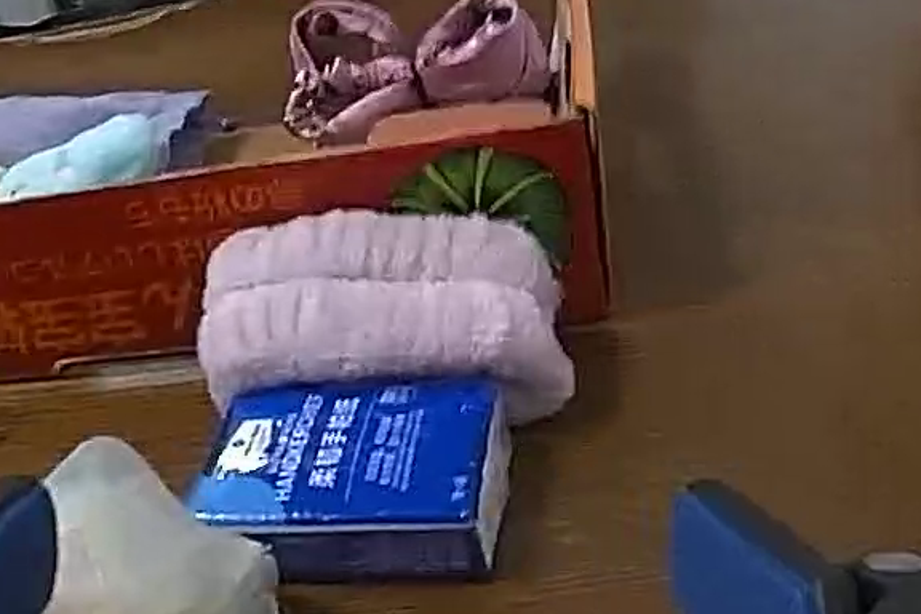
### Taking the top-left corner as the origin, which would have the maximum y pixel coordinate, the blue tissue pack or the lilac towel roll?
The blue tissue pack.

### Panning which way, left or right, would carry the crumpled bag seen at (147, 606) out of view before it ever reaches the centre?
Right.

